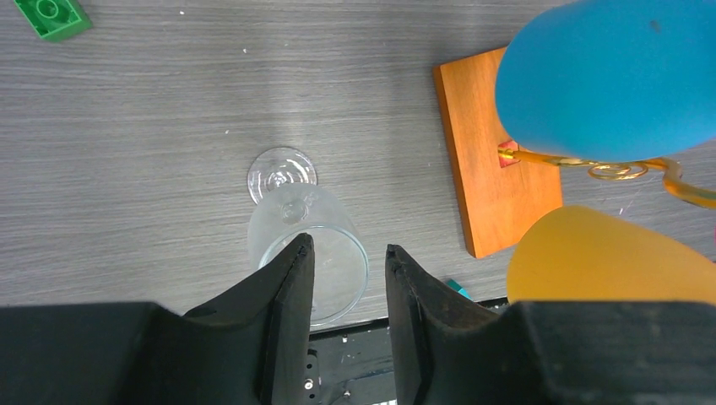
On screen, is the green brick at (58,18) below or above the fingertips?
The green brick at (58,18) appears above the fingertips in the image.

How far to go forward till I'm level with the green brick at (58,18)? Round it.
The green brick at (58,18) is 20 centimeters ahead.

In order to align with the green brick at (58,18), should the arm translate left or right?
Looks like left.

